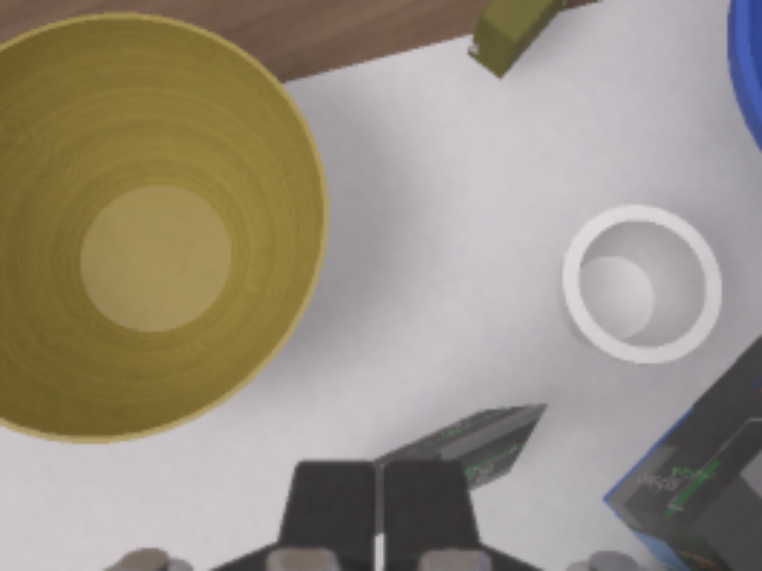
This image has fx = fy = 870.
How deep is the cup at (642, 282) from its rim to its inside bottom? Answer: ~1 inch
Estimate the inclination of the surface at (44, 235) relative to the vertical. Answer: ~40°
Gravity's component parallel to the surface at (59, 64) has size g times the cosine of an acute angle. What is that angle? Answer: ~18°
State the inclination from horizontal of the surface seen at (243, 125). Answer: ~61°
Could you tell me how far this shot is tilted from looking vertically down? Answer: ~9°
